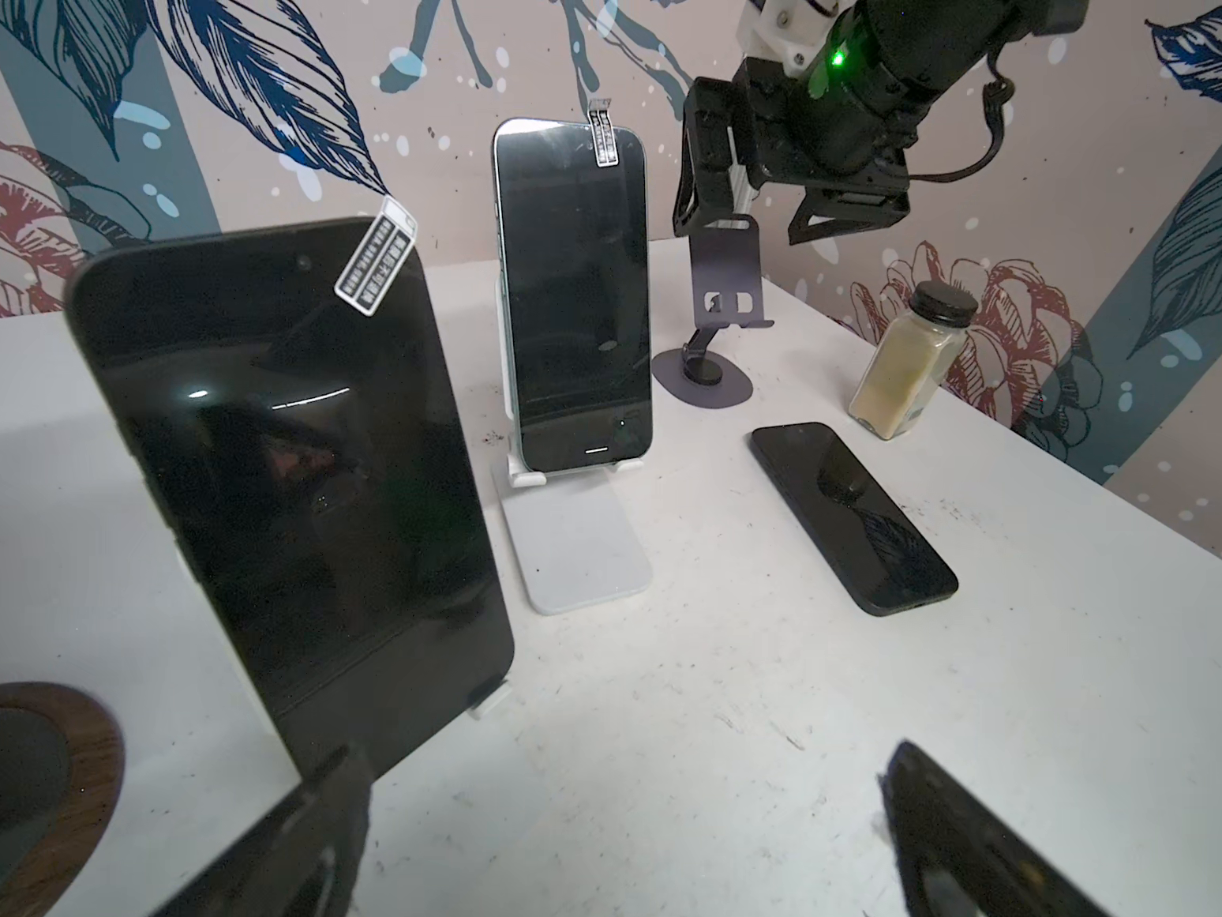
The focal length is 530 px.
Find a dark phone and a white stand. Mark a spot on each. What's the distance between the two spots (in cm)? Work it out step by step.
Dark phone: pixel (281, 403), depth ≈ 12.6 cm
White stand: pixel (581, 558), depth ≈ 28.3 cm
Gap across the image ≈ 8.4 cm
Depth gap = 28.3 - 12.6 = 15.7 cm
Straight-line distance = √(gap across the image² + depth gap²) = √(8.4² + 15.7²) = 17.8 cm
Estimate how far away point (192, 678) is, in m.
0.214
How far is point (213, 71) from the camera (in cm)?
38.5
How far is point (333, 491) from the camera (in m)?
0.139
